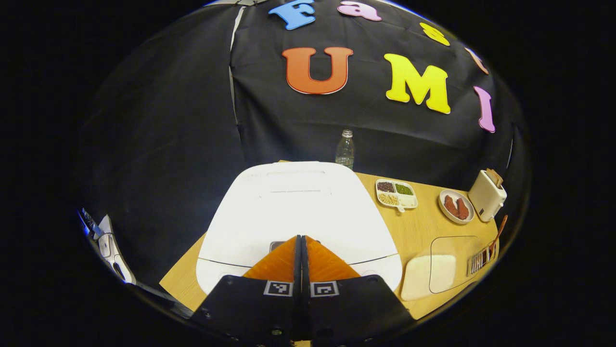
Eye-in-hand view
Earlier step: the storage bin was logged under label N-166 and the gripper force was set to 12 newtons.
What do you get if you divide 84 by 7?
Dividing 84 by 7 gives 12.
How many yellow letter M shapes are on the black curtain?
Just one
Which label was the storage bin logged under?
N-166
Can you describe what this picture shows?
A gripper with orange fingers faces a wooden table holding a large white object, a bottle and some food, with colourful letters on a black curtain behind.
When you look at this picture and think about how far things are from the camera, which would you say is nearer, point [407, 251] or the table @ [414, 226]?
point [407, 251]
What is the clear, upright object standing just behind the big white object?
It is a clear bottle.
